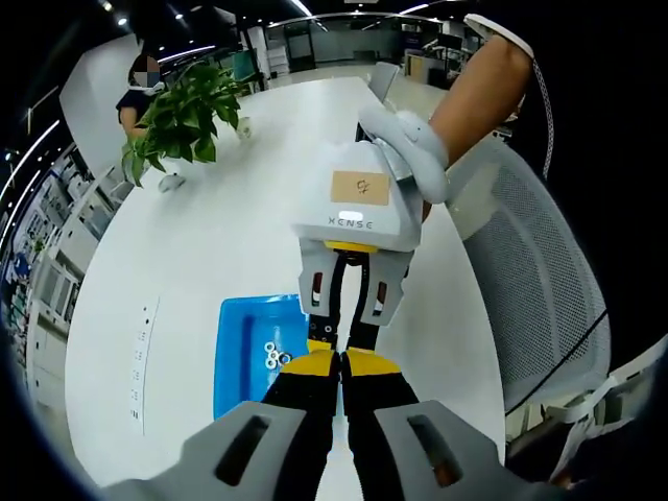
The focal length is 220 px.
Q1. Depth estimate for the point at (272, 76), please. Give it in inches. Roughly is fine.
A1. 192 in

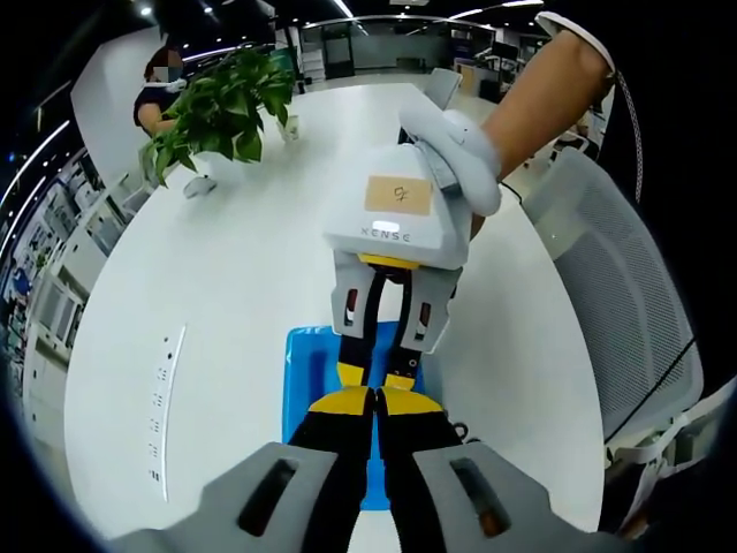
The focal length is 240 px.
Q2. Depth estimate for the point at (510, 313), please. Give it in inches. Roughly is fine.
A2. 10 in

